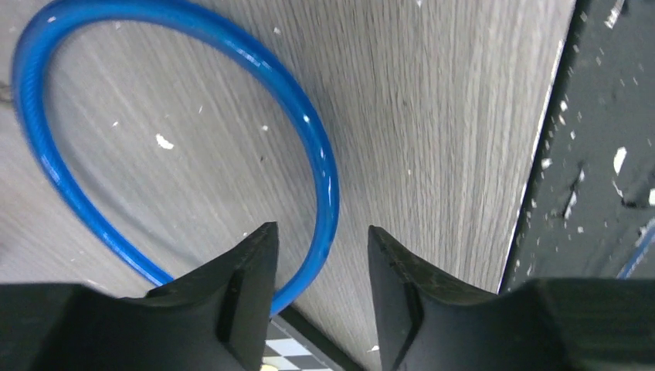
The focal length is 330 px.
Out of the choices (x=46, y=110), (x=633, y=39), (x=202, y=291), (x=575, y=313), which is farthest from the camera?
(x=46, y=110)

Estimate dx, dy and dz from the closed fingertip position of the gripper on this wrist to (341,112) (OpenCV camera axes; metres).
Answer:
(0.010, -0.053, 0.008)

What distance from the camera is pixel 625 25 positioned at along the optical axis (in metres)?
0.115

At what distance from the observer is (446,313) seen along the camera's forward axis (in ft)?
0.171

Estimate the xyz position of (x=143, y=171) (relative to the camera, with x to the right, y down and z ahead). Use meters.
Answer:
(-0.115, -0.009, 0.207)

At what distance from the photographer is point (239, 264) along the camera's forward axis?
93 mm

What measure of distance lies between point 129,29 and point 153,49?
12 millimetres

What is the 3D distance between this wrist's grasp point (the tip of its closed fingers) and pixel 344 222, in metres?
0.063

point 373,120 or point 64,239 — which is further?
point 64,239

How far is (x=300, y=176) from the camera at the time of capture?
0.621 feet

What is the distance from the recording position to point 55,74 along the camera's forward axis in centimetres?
16.7

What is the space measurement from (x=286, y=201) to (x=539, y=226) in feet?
0.481

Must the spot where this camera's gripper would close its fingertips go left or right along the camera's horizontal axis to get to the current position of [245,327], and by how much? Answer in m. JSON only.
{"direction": "left", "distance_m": 0.019}

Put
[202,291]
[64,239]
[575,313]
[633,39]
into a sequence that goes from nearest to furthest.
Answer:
1. [575,313]
2. [202,291]
3. [633,39]
4. [64,239]

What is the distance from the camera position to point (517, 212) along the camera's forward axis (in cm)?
18.3

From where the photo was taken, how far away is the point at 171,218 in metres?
0.238

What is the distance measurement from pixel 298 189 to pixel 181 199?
83mm

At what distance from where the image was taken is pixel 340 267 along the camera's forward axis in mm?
247

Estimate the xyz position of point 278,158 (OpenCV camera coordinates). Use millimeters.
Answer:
(-27, -15, 183)

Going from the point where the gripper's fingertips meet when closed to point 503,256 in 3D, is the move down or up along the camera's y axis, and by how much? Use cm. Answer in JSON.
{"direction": "down", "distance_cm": 2.6}

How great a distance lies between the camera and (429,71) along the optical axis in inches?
5.40

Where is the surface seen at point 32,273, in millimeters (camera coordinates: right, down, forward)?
(-308, 91, 345)

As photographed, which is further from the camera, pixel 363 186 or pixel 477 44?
pixel 363 186

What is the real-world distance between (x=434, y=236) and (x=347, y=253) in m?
0.061

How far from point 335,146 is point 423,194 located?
5.6 cm

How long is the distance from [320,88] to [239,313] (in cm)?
10.3

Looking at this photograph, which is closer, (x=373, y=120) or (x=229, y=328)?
(x=229, y=328)
